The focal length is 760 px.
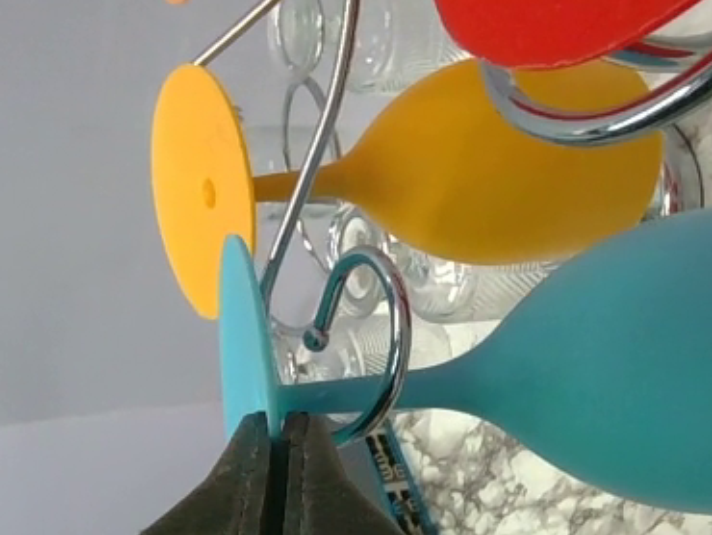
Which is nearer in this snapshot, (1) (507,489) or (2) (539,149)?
(2) (539,149)

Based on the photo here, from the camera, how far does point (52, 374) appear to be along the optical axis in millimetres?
938

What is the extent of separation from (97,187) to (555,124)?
69.5cm

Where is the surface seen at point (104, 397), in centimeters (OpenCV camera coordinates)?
(-34.8, 18.0, 101.8)

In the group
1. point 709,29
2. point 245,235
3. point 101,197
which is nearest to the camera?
point 245,235

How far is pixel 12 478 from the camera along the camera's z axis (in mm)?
945

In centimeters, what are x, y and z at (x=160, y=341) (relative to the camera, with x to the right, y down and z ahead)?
(-25.2, 9.6, 95.7)

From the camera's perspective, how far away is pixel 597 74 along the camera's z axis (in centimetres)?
27.7

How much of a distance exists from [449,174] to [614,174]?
6.5 cm

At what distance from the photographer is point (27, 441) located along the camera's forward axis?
98.5 centimetres

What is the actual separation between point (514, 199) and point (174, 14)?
1.444ft

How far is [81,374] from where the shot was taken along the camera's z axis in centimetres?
95.9

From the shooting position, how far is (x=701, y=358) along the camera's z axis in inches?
6.14

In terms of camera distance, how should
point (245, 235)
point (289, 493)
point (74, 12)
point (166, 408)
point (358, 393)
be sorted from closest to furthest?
point (289, 493), point (358, 393), point (245, 235), point (74, 12), point (166, 408)

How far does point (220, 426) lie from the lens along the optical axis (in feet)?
3.62

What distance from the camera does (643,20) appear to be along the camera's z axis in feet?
0.24

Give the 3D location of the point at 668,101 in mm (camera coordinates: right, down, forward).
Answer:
(31, -16, 78)

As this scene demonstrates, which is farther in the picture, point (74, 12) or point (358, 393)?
point (74, 12)

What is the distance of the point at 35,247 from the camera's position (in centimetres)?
75.8

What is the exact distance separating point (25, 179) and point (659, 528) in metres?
0.60

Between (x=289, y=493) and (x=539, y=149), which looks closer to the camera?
(x=289, y=493)

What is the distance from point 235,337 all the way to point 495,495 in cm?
53.5

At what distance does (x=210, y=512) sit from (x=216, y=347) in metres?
0.94
